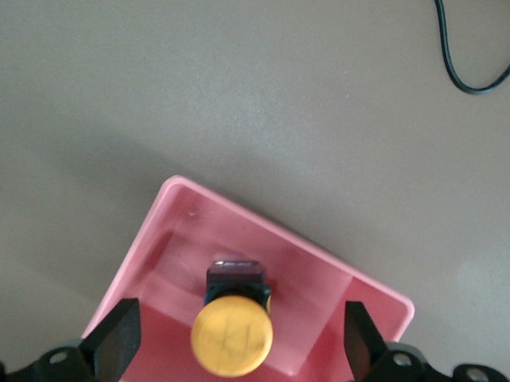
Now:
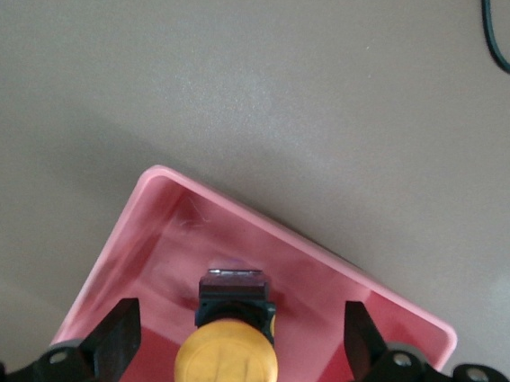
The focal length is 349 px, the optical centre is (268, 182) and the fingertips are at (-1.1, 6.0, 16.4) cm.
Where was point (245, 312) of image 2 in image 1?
[246, 292]
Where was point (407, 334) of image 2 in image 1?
[378, 310]
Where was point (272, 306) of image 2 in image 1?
[267, 289]
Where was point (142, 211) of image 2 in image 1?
[161, 214]
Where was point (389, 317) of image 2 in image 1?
[366, 298]
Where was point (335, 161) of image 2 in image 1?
[320, 168]
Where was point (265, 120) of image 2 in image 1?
[260, 134]
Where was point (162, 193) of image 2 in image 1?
[177, 198]
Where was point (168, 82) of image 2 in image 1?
[178, 103]
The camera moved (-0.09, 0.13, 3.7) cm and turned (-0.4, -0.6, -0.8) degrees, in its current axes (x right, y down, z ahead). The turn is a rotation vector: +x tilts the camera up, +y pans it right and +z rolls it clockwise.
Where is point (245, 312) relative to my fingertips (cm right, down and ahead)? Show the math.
Same point in image 1: (246, 292)
Lens distortion: small
Corrected for the turn = (246, 292) rotated by (0.4, 0.6, 0.8) degrees = (248, 289)
Disparity in y = 289 - 312 = -23 px
Pixels from centre = 289 - 182 = 107 px
Depth = (focal length * move down - pixels from centre * move ahead) / disparity = (349 * 0.13 - 107 * 3.7) / (-23) = (45.37 - 395.9) / (-23) = -350.53 / (-23) = 15.2 cm
Right of the camera = (x - centre x) * depth / focal length = (245 - 268) * 15.2 / 349 = -1.0 cm
Down from the camera = (y - centre y) * depth / focal length = (312 - 182) * 15.2 / 349 = 5.7 cm
Offset = (right, down, depth) - fingertips = (-1.0, 5.7, 15.2) - (-1.1, 6.0, 16.4) = (0.1, -0.3, -1.2) cm
Is that point where the fingertips would close? yes
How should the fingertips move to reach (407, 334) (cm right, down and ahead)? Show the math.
Same point in image 1: (378, 310)
Lens distortion: small
Corrected for the turn = (378, 310) rotated by (0.4, 0.6, 0.8) degrees = (380, 309)
Disparity in x = 380 - 407 = -27 px
Pixels from centre = 380 - 268 = 112 px
Depth = (focal length * move right - pixels from centre * move ahead) / disparity = (349 * (-0.09) - 112 * 3.7) / (-27) = (-31.41 - 414.4) / (-27) = -445.81 / (-27) = 16.5 cm
Right of the camera ~ 6.7 cm
Down from the camera ~ 7.3 cm
Offset = (right, down, depth) - fingertips = (6.7, 7.3, 16.5) - (-1.1, 6.0, 16.4) = (7.8, 1.3, 0.1) cm
Is that point where the fingertips would close? no
